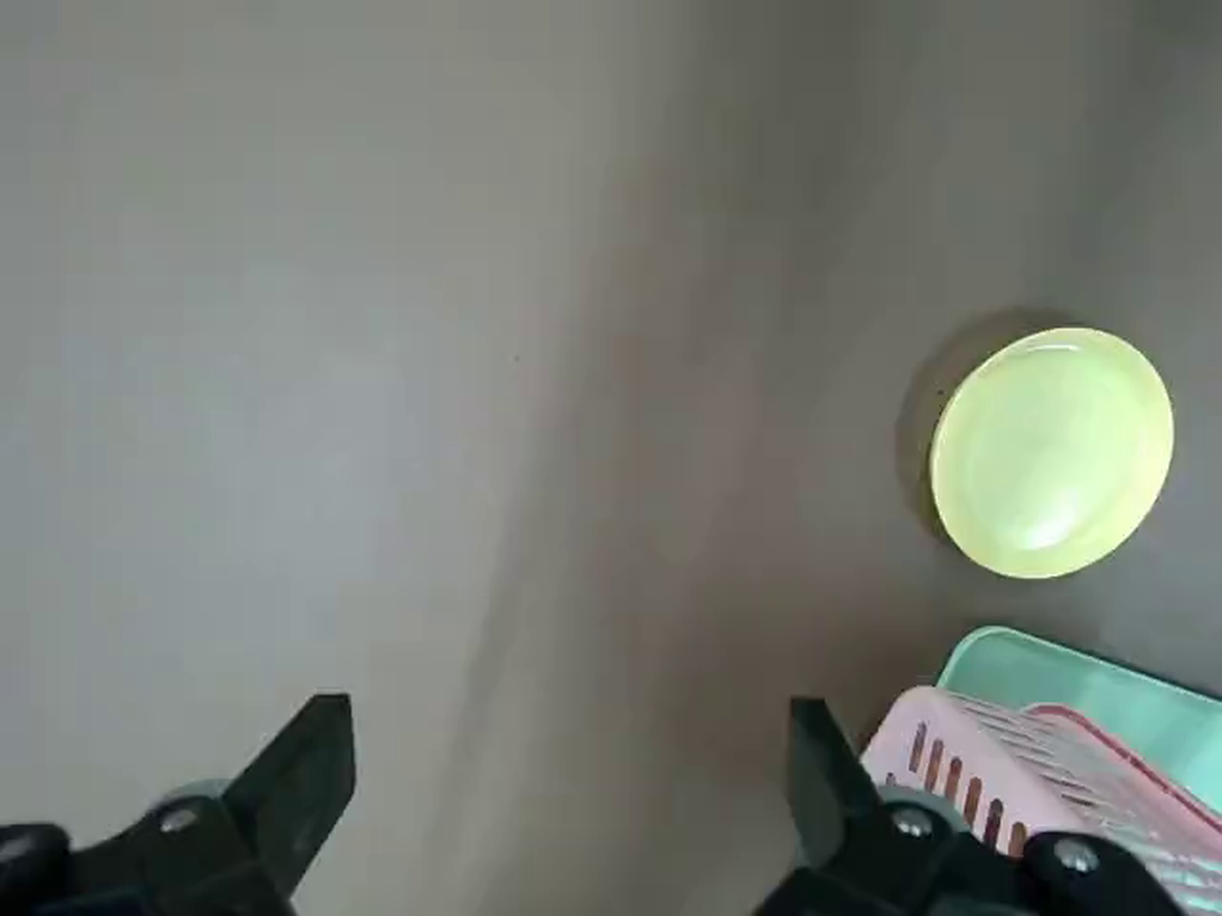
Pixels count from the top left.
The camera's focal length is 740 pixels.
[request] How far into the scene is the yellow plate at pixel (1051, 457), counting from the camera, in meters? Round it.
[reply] Close to 0.55 m.
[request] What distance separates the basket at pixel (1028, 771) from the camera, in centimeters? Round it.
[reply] Looks like 23 cm.
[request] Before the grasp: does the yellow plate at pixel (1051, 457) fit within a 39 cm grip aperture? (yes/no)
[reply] yes
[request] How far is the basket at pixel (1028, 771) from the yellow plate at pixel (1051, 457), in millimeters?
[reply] Roughly 390 mm.
